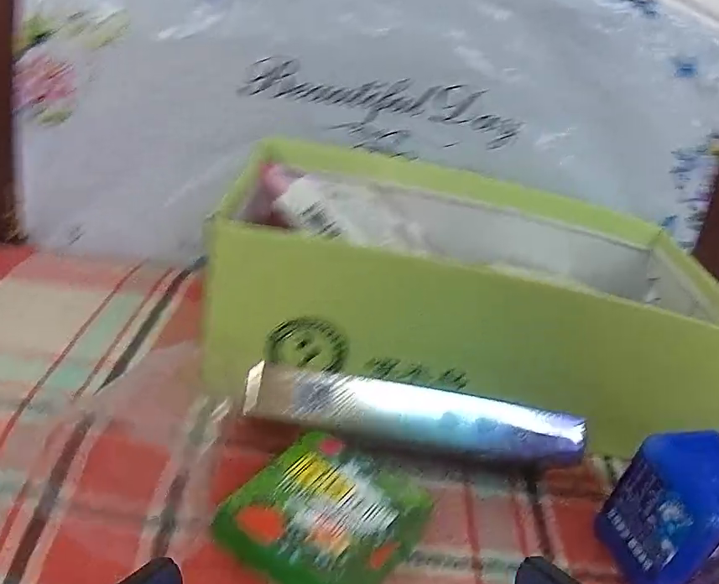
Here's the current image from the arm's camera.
[request] distance camera the spot at <471, 65>
[reply] 36.4 cm
[request] What depth would a depth sensor at the camera report for the spot at <71, 156>?
[reply] 37.8 cm
[request] Tell which is farther away: the spot at <226, 431> or the spot at <209, 127>.
[reply] the spot at <209, 127>
